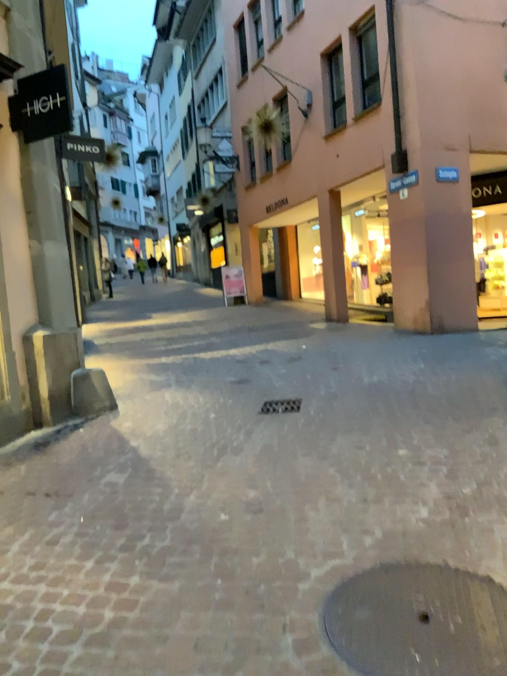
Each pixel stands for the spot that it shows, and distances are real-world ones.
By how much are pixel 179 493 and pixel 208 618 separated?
1.18 meters

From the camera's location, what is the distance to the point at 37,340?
487cm

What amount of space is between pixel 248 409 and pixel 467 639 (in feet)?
9.54

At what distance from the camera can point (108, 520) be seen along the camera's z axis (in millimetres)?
2943

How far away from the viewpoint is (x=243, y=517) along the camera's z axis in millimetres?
2855

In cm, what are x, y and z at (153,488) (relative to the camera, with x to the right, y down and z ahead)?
(-58, 92, 330)

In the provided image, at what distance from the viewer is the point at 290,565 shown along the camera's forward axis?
93.4 inches

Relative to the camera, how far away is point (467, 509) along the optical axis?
2668 millimetres

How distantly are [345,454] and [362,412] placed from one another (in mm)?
853

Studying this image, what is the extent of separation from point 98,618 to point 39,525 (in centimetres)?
97

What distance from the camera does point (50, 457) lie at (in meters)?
4.00

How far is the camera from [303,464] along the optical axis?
346 centimetres

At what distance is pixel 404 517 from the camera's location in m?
2.67

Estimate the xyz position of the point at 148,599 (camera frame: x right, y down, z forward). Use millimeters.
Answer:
(-412, 1060, 2230)

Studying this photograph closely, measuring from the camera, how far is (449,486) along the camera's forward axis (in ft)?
9.66

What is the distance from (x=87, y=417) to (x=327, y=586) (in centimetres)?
309

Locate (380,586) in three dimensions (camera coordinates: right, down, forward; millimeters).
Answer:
(486, 970, 2146)
